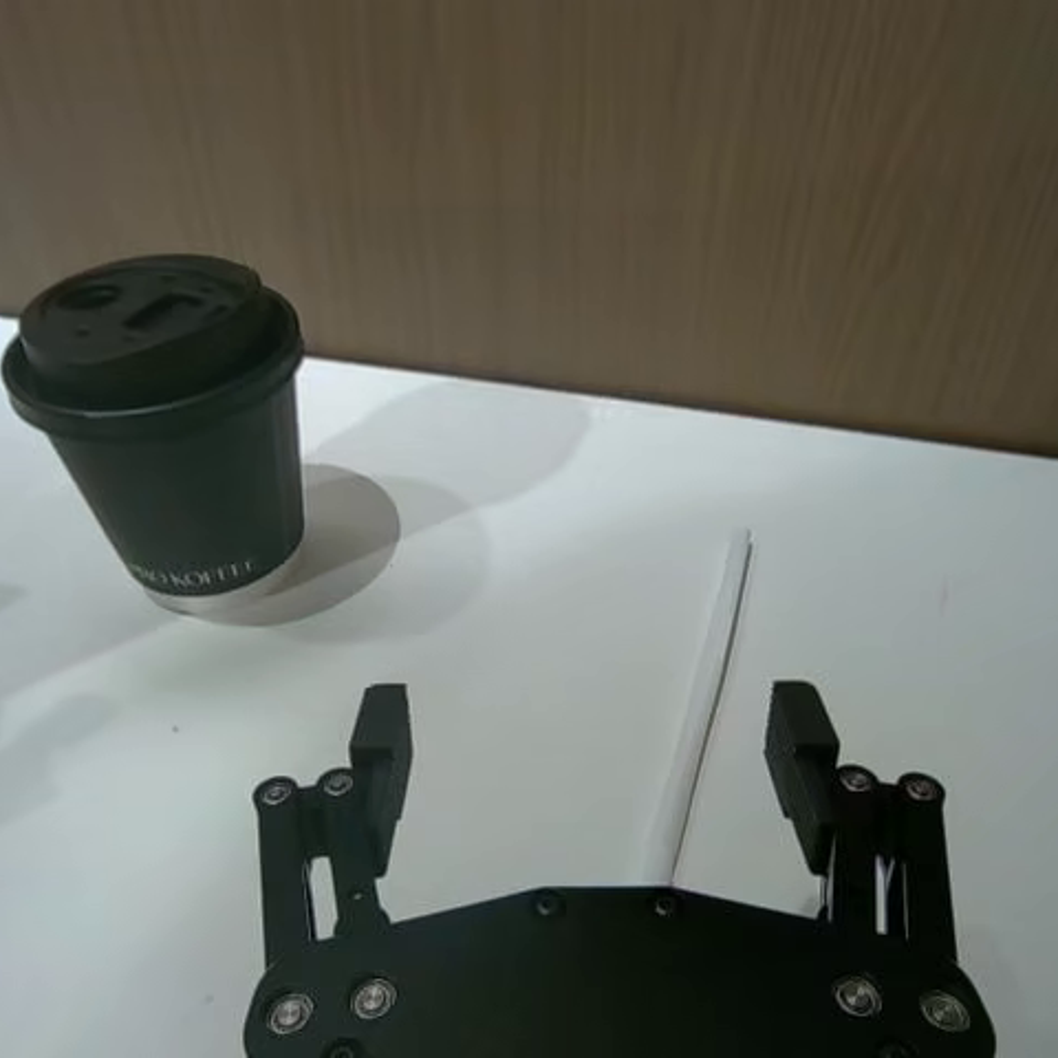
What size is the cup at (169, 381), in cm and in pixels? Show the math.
Actual size ≈ 11.6 cm
Edge pixels: (90, 269), (292, 555)
Size in pixels = √((292 - 90)² + (555 - 269)²) = 350 px
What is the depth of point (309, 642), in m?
0.305
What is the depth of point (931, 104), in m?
0.309
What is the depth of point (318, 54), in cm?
35.1
